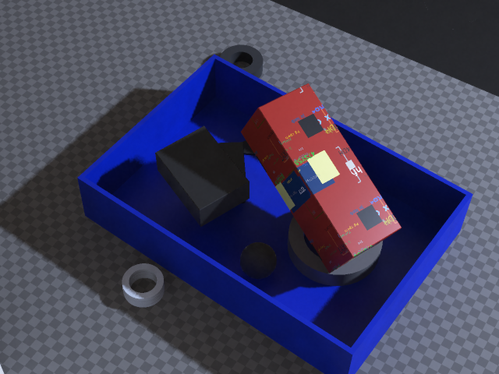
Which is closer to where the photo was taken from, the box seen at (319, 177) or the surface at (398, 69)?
It looks like the box seen at (319, 177) is nearer.

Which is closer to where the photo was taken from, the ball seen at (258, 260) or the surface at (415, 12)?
It looks like the ball seen at (258, 260) is nearer.

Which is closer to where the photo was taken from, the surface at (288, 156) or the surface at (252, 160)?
It looks like the surface at (288, 156) is nearer.

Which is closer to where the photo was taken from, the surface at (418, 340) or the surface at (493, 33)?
It looks like the surface at (418, 340) is nearer.

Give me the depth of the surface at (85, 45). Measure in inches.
51.8 inches.

